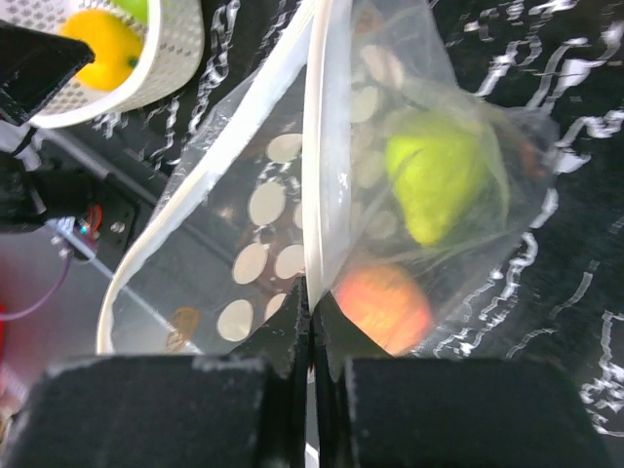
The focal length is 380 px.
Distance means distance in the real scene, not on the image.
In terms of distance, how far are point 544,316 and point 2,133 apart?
2.464 ft

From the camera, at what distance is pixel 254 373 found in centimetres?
3.7

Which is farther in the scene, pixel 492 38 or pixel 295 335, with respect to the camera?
pixel 492 38

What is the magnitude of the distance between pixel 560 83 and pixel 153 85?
0.34 meters

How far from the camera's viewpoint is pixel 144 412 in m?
0.03

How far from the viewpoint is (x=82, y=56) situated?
288 millimetres

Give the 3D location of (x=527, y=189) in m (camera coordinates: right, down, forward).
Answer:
(0.160, -0.036, 0.285)

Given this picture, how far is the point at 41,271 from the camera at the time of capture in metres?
0.59

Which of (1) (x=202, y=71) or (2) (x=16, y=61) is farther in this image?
(1) (x=202, y=71)

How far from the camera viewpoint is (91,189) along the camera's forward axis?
491 mm

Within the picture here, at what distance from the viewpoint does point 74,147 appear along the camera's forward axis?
50.6 centimetres

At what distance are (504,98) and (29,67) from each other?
342 mm

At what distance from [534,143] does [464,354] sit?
0.591 feet

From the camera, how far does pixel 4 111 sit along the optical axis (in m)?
0.25

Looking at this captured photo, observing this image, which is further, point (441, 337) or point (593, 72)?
point (441, 337)

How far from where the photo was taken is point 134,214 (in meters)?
0.47

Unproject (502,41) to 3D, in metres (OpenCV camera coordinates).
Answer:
(0.138, -0.146, 0.279)
